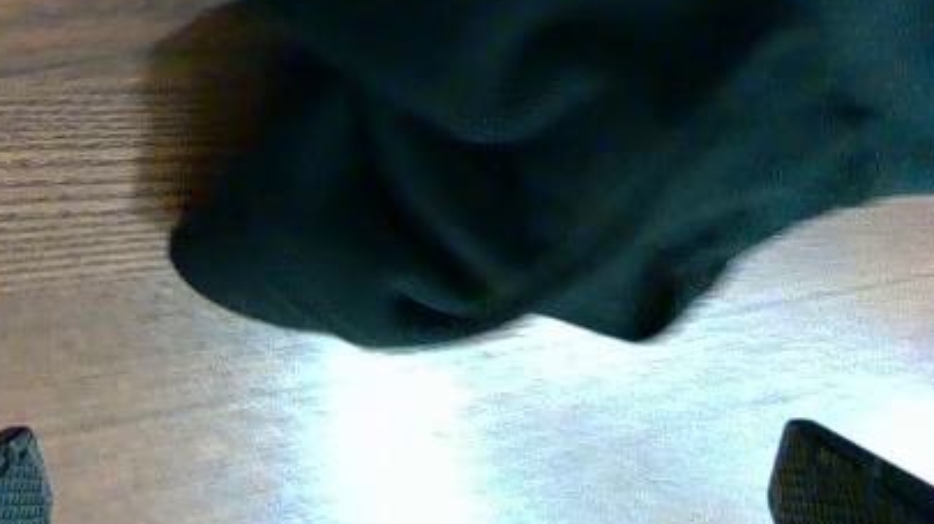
* **forward TCP travel left to the fabric at <686, 12> (centimeters):** 6.7
* **lateral correction for the fabric at <686, 12> (centimeters):** 5.0 to the right
